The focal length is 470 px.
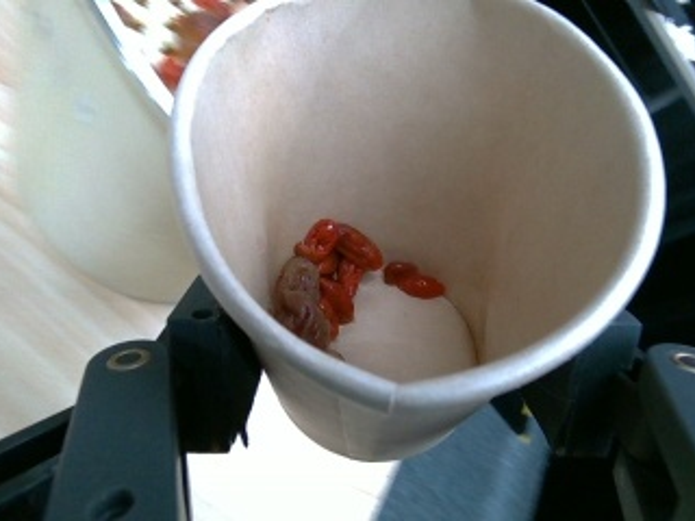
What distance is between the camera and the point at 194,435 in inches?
3.09

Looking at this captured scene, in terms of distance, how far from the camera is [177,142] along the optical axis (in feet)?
0.203

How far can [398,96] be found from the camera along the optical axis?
9.7 centimetres

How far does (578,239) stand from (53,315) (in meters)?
0.199

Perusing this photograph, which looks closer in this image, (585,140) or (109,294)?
(585,140)

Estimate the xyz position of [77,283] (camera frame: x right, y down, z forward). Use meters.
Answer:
(-0.117, 0.010, 0.203)

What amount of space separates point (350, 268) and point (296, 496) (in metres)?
0.149

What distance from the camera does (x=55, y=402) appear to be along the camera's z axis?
0.183 meters

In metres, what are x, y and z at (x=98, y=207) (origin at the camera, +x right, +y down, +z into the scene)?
(-0.088, -0.019, 0.165)

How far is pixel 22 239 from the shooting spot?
0.642 ft

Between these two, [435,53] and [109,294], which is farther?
[109,294]

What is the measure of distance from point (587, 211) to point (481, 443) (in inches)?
49.89

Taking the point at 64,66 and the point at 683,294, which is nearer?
the point at 64,66

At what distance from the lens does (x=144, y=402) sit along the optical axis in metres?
0.061

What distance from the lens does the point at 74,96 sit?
13.9 cm

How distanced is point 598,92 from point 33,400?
0.207 metres

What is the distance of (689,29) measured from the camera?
140.5cm
